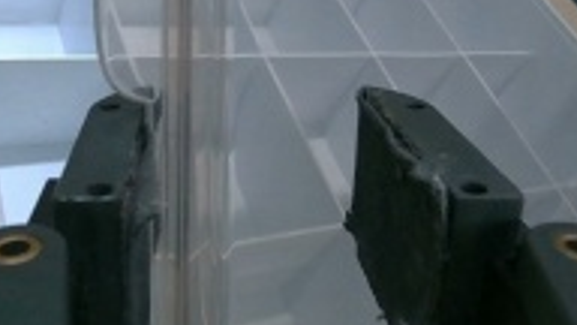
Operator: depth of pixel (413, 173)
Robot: About 0.086 metres.
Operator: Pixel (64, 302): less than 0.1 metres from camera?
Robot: Yes.
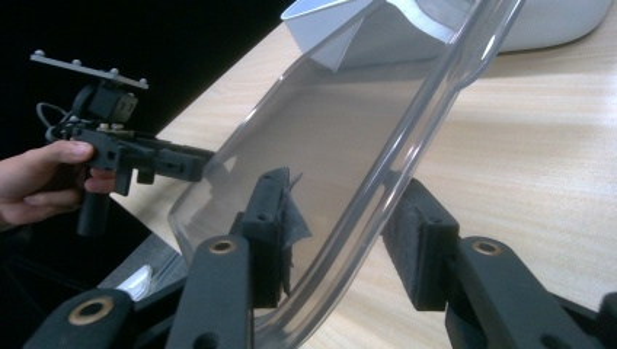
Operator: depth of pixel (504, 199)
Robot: About 0.176 metres.
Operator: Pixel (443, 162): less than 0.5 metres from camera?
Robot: Yes.
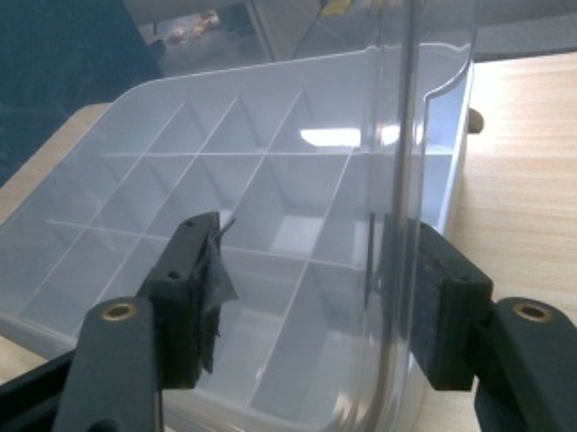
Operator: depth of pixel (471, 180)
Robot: About 0.274 metres.
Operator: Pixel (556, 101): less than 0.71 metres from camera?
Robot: Yes.
